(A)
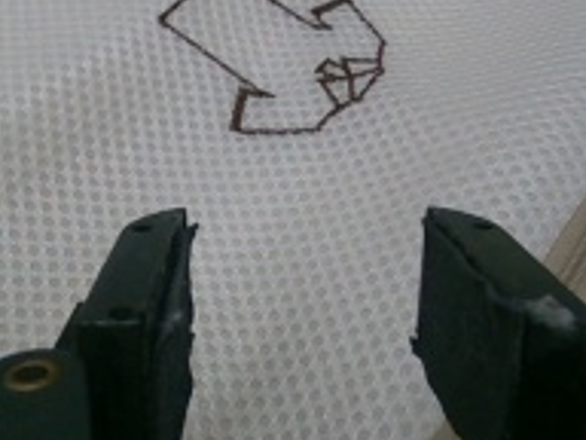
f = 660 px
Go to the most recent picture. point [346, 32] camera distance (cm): 20.3
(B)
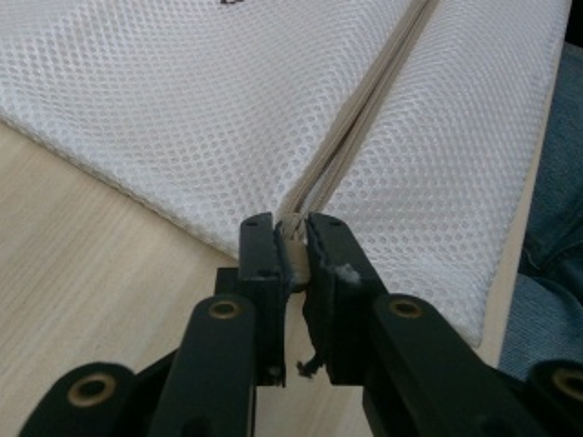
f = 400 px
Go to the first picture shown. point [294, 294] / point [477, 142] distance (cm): 7.0
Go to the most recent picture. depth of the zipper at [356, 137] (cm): 16.7
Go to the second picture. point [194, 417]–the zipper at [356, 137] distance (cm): 13.8
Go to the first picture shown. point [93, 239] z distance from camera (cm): 15.8
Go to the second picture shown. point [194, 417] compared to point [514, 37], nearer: point [194, 417]
